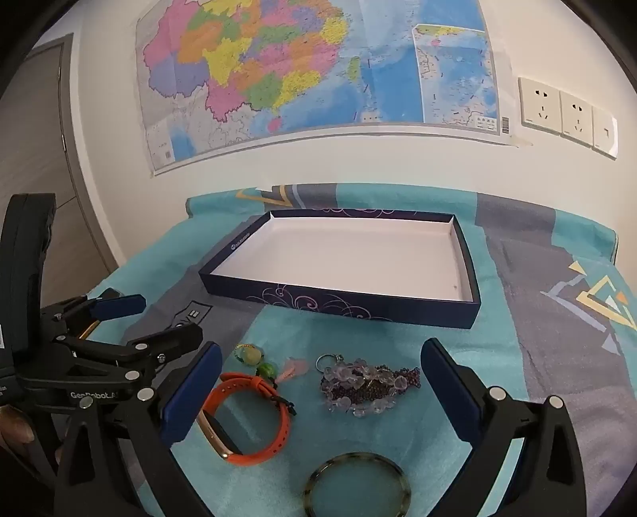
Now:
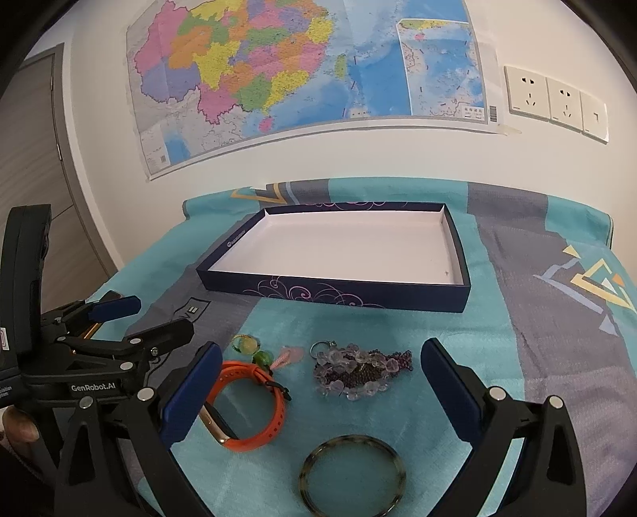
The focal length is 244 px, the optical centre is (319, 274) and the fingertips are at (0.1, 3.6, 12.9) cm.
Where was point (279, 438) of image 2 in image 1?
[284, 454]
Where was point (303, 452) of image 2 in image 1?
[308, 468]
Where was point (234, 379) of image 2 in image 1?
[236, 391]
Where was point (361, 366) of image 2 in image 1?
[369, 382]
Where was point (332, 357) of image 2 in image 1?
[340, 373]
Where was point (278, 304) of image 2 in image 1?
[283, 313]
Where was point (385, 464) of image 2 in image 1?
[390, 481]
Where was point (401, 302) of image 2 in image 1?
[409, 316]
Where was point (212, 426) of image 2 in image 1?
[215, 440]
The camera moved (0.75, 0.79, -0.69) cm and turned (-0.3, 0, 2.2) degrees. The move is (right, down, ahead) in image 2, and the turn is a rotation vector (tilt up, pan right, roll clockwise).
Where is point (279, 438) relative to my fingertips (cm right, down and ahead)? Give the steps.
Match in image 1: (284, 454)
Lens distortion: too large to triangulate
Estimated depth ≈ 13.5 cm
Right of the camera ≈ -2.7 cm
Down from the camera ≈ 10.9 cm
Offset = (right, down, depth) - fingertips = (-2.7, 10.9, 13.5) - (0.1, 3.6, 12.9) = (-2.8, 7.3, 0.6) cm
Between the fingers? no
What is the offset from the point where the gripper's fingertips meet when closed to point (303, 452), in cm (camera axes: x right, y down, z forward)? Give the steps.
Match in image 1: (308, 468)
Lens distortion: too large to triangulate
Estimated depth ≈ 12.6 cm
Right of the camera ≈ -1.0 cm
Down from the camera ≈ 11.4 cm
Offset = (right, down, depth) - fingertips = (-1.0, 11.4, 12.6) - (0.1, 3.6, 12.9) = (-1.1, 7.8, -0.3) cm
Between the fingers? no
